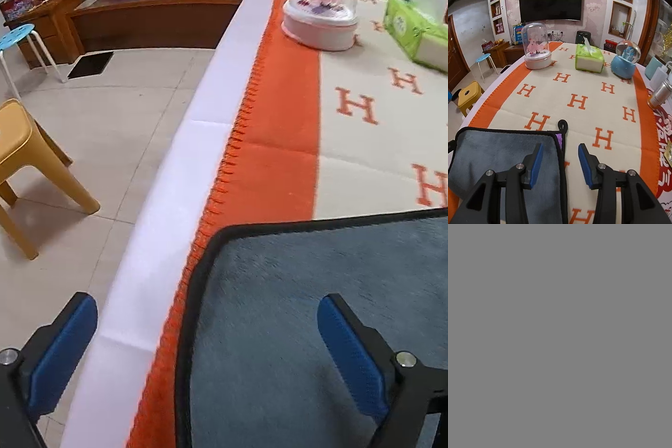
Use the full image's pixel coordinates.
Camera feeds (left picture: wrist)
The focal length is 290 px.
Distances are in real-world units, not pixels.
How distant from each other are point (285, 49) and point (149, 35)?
161.9cm

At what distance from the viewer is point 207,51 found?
1556 mm

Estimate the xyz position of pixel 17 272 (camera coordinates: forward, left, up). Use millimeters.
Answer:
(967, 829, -206)

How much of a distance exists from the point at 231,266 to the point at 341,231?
8.1 cm

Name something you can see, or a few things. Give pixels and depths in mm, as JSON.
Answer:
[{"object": "towel", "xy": [359, 290], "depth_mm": 173}, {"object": "yellow stool", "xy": [10, 151], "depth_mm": 678}]

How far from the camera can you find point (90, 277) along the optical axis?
0.966 metres

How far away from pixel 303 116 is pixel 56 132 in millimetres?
1477

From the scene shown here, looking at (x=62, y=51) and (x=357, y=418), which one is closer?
(x=357, y=418)

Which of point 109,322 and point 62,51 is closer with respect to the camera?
point 109,322

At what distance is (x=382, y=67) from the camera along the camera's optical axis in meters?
0.304

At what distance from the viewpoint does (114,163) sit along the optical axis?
1197mm

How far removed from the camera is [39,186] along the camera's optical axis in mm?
1153

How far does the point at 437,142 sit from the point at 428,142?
0.015 meters

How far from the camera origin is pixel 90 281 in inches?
37.67

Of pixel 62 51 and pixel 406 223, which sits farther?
pixel 62 51

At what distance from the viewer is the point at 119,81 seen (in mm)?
1465

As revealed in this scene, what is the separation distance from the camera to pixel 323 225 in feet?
0.640

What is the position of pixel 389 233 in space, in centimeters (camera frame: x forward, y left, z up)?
(19.0, -12.1, -0.7)
